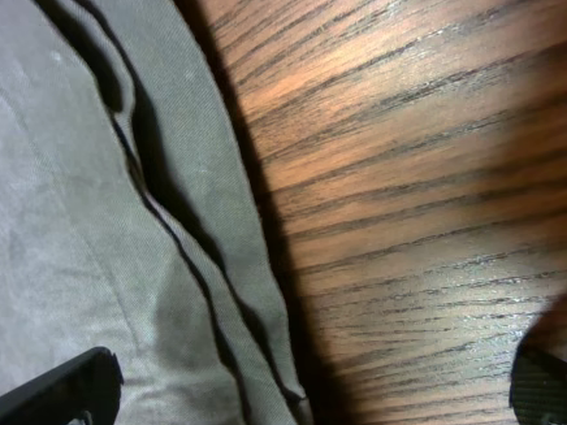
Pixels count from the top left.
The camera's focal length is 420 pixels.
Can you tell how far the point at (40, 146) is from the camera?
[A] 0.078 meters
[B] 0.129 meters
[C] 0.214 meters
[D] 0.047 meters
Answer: B
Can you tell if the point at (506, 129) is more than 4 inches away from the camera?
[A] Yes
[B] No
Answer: B
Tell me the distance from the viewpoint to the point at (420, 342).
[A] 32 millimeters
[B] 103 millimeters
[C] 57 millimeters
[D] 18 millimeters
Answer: B
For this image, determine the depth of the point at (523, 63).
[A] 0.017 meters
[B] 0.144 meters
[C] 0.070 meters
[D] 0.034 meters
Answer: C
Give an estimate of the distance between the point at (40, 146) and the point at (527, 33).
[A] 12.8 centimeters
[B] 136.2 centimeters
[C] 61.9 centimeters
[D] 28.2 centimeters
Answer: A
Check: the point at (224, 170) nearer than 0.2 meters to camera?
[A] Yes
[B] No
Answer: A
